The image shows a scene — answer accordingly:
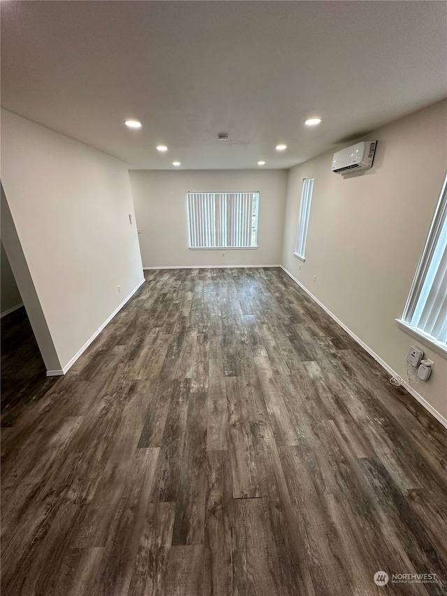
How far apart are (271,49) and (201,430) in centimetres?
237

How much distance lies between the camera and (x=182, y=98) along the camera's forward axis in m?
1.64

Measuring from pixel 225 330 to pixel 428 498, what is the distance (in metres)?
2.29

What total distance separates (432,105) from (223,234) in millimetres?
4559

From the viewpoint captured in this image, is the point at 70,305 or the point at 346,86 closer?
the point at 346,86

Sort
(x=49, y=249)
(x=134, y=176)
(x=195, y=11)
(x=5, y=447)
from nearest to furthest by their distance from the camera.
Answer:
(x=195, y=11) < (x=5, y=447) < (x=49, y=249) < (x=134, y=176)

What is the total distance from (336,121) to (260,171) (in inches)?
142

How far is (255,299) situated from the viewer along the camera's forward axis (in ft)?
13.8

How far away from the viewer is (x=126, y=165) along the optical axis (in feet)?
14.0

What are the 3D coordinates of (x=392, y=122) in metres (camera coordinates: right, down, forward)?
(1.61, -1.68, 2.16)

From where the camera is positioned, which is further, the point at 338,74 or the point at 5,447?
the point at 5,447

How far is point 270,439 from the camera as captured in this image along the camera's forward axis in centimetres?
167

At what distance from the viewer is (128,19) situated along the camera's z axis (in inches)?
36.7

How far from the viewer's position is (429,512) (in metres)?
1.26

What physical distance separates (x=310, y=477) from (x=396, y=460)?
624mm

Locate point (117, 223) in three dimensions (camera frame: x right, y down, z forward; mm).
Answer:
(-1799, -1270, 3836)

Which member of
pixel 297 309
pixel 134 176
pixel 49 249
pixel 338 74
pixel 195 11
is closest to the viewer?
pixel 195 11

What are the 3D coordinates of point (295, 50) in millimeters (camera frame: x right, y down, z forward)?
(362, -1237, 1129)

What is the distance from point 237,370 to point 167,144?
2967 mm

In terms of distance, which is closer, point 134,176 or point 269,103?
point 269,103

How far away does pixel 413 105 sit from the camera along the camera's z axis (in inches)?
69.8

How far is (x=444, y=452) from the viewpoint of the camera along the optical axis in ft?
5.15

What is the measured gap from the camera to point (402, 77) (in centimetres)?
137
